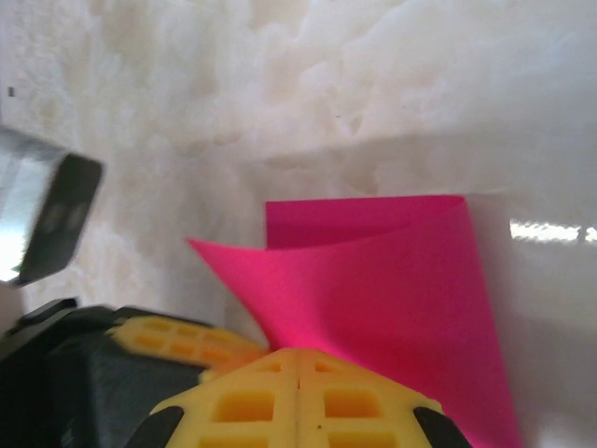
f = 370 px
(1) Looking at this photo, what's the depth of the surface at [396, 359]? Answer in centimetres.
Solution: 10.3
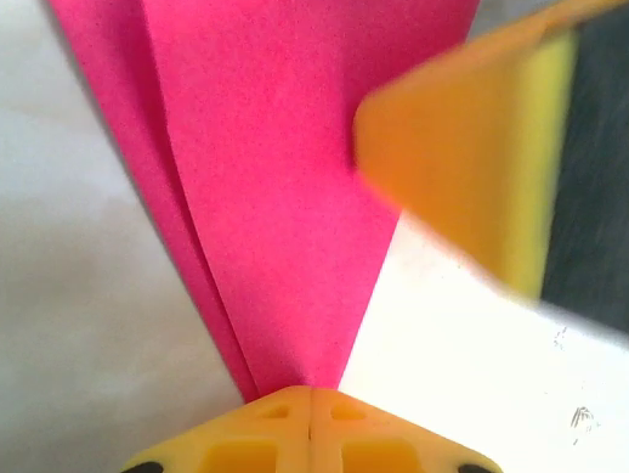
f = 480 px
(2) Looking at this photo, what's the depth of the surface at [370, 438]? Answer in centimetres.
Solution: 7.1
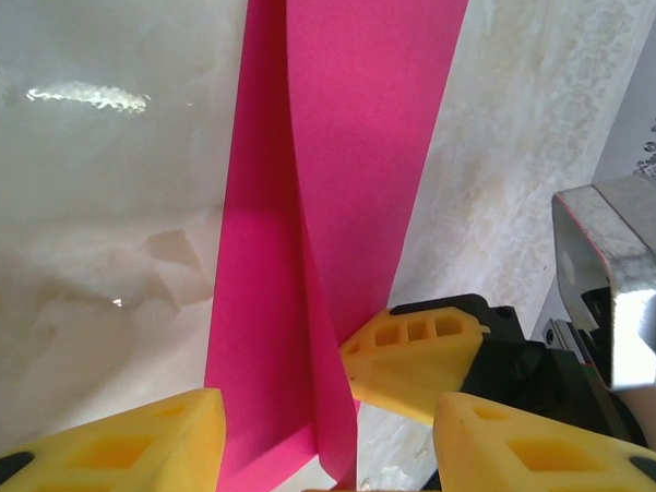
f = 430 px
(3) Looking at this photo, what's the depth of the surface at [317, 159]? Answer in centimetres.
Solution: 12.2
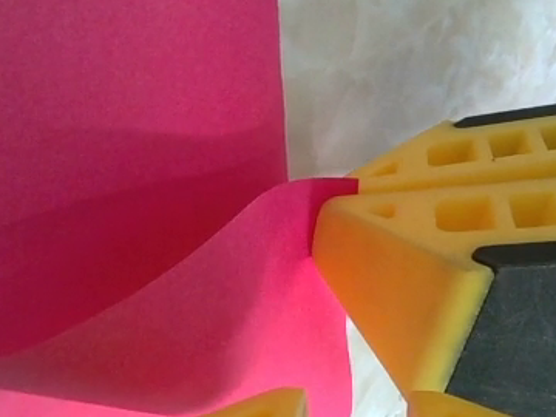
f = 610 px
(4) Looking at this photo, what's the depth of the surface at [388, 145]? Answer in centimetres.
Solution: 16.7
